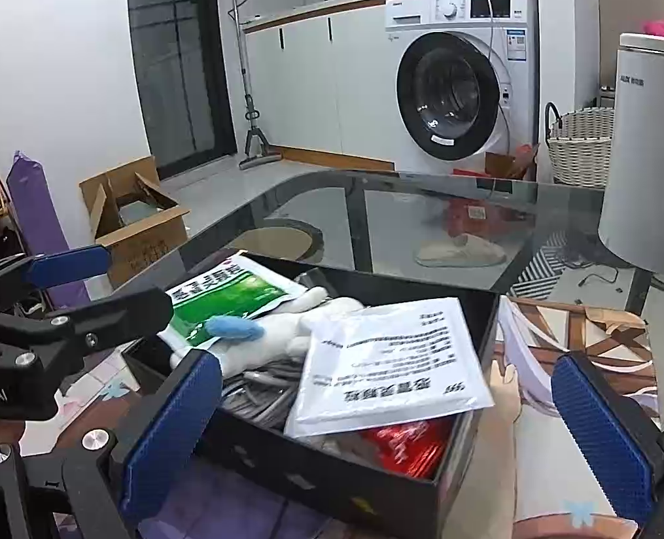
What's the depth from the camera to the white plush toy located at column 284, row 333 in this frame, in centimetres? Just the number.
20.6

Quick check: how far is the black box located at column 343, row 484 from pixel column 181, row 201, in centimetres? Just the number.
215.2

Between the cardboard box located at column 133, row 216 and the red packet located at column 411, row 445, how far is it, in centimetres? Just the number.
134.1

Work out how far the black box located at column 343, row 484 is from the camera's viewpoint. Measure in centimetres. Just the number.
14.6

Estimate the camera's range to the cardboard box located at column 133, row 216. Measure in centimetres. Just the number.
125.2

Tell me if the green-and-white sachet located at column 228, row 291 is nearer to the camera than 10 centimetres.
Nope.

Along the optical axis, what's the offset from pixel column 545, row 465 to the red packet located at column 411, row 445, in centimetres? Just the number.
-3.4

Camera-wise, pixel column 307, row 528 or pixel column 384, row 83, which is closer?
pixel column 307, row 528

